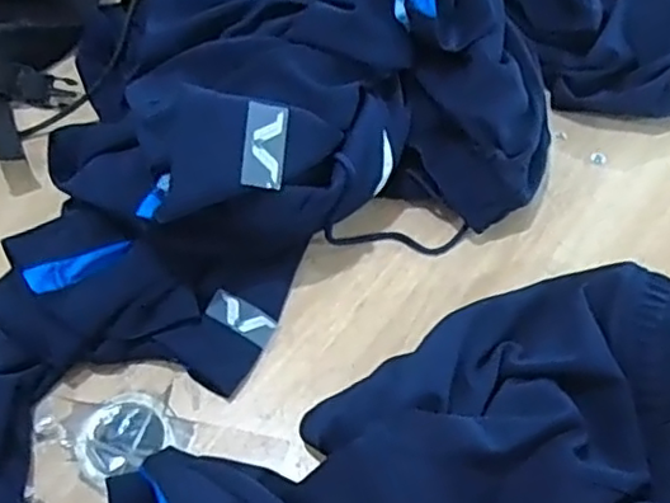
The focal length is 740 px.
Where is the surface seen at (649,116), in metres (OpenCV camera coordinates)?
(0.269, -0.114, 0.632)

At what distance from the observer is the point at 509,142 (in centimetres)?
56.5

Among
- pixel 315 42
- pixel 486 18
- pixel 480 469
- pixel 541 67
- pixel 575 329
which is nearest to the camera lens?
pixel 480 469

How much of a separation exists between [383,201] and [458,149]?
2.89 inches

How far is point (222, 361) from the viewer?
527mm

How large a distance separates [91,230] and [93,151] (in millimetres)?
59

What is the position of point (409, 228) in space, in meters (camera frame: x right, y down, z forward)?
(0.060, -0.018, 0.594)

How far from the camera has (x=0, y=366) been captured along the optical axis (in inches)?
19.99

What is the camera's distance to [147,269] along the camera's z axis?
0.55 m

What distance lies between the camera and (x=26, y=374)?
51.0cm

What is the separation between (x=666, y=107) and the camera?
24.44 inches

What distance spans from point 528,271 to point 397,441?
8.17 inches

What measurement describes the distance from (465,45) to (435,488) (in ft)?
1.12

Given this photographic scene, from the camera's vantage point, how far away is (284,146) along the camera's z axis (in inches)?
19.97

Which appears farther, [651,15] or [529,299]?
[651,15]

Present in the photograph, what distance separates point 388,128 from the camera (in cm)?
56.2

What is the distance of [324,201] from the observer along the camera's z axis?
520 millimetres

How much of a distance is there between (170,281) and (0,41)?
0.940 feet

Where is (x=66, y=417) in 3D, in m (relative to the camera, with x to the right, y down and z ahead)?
(-0.186, 0.116, 0.512)

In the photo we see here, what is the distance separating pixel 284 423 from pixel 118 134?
25.1cm

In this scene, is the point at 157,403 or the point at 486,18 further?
the point at 486,18

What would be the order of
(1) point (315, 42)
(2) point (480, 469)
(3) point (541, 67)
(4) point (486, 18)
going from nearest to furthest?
1. (2) point (480, 469)
2. (1) point (315, 42)
3. (4) point (486, 18)
4. (3) point (541, 67)

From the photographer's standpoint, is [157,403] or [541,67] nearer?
[157,403]
